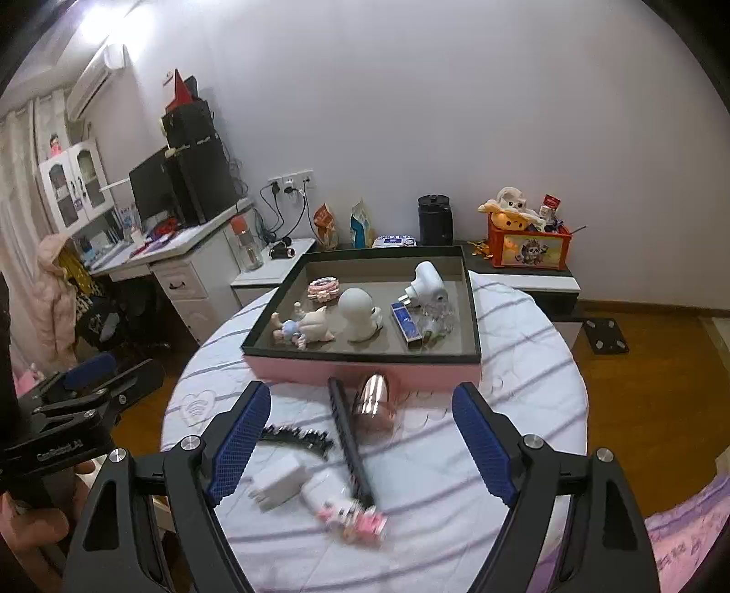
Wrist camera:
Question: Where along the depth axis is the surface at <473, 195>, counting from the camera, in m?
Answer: Estimated at 1.079 metres.

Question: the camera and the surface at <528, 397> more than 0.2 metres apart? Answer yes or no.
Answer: Yes.

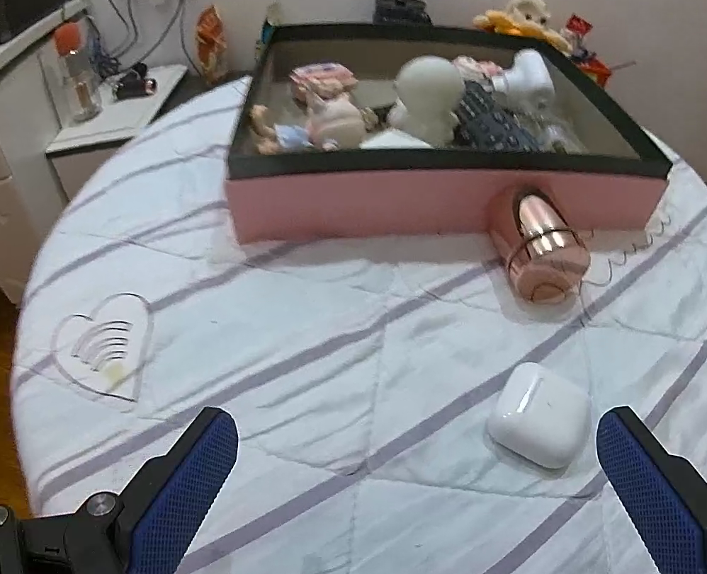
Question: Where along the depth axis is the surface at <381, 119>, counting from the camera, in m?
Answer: Estimated at 0.323 metres.

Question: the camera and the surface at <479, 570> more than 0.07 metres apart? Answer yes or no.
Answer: Yes.

